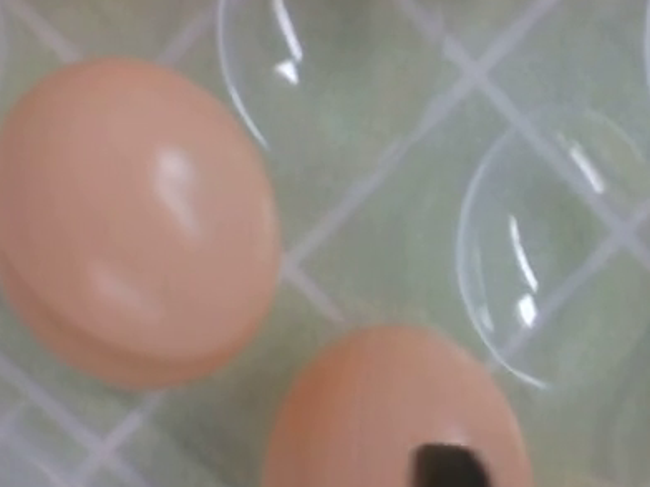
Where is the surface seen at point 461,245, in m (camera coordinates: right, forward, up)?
(0.024, 0.175, 0.000)

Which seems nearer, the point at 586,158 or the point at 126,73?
the point at 126,73

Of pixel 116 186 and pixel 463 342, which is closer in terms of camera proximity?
pixel 116 186

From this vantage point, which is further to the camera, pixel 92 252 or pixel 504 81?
pixel 504 81

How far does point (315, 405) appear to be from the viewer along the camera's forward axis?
15.4 centimetres

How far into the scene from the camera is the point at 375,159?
173 millimetres

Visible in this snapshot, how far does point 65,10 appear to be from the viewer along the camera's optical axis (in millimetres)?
169

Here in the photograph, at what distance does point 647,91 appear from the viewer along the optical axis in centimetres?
17.6

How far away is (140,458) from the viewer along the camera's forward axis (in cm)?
17.4

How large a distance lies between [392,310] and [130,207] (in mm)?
57

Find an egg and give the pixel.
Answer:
(344,467)

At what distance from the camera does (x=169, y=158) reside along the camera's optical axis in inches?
5.47

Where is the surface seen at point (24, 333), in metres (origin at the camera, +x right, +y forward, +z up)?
(-0.052, 0.172, -0.016)

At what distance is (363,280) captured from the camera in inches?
6.86

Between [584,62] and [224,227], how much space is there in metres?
0.072

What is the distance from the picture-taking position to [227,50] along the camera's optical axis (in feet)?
0.560

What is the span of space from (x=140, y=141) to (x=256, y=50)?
0.040m
